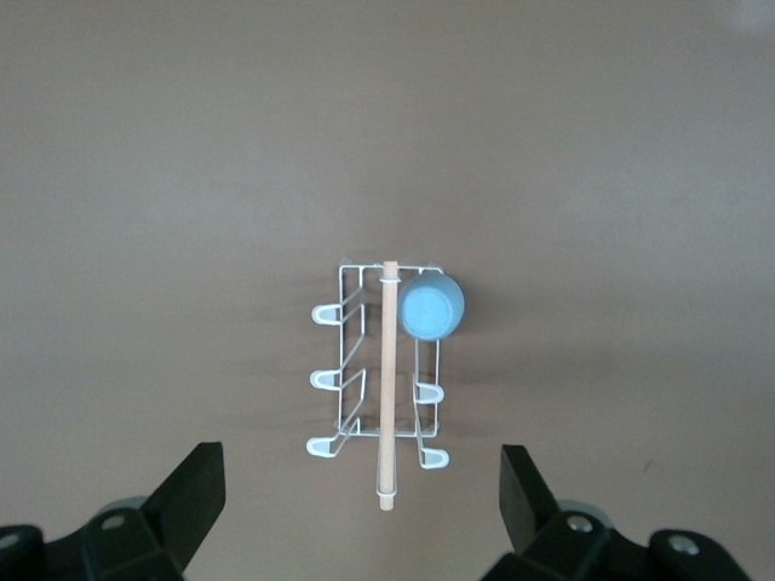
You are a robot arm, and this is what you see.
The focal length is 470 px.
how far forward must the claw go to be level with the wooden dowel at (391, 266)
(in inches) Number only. 11.2
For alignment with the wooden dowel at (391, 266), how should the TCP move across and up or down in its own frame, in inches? 0.4 to the right / 2.5 up
